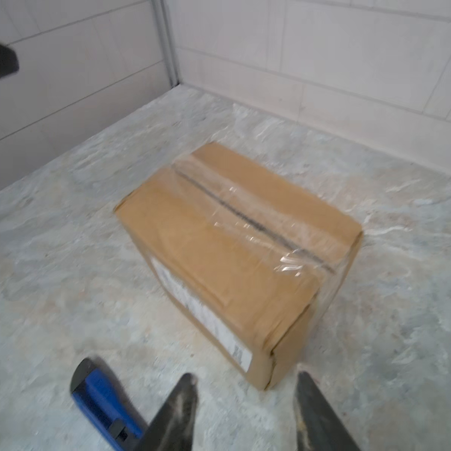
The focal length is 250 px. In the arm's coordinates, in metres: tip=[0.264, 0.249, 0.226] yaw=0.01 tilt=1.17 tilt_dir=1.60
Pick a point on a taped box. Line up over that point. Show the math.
Taped box: pixel (249, 249)
Spot straight below the gripper: (246, 440)
Offset right in the image ≈ 0.008 m
Offset up in the image ≈ 0.094 m
Image right, in the arm's axes = (cos(yaw), sin(yaw)) = (cos(0.01), sin(0.01)) = (1.000, 0.010)
Image up, in the arm's axes = (-sin(yaw), cos(yaw)) = (-0.010, 1.000)
Move = offset right × image right + offset up × image up = 0.008 × (1.000, 0.010) + 0.094 × (-0.010, 1.000) = (0.007, 0.094) m
New position = tip + move = (0.264, 0.249) + (0.007, 0.094) = (0.271, 0.343) m
Distance to move = √(0.007² + 0.094²) = 0.094 m
Lined up to begin with (within 0.02 m)? 0.094 ≥ 0.02, so no
